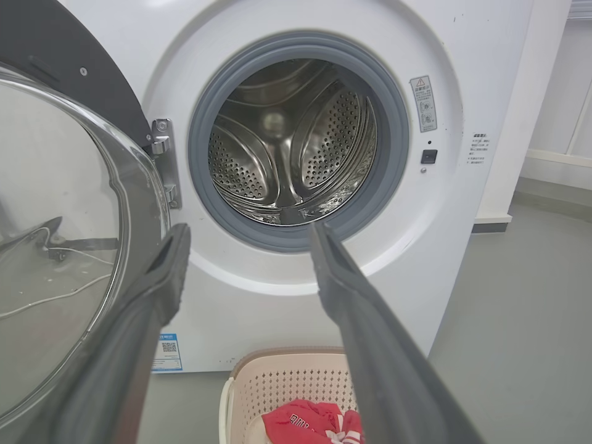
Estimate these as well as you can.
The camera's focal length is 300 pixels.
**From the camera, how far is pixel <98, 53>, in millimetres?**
276 millimetres.

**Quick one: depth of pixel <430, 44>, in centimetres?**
42.1 centimetres from the camera.

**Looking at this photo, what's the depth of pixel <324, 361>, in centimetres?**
It's roughly 57.2 centimetres from the lens.

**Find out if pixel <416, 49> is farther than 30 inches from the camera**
no

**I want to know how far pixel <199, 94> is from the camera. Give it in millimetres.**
410 millimetres, roughly.

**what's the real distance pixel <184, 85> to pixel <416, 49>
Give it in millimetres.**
Estimated: 323 millimetres.

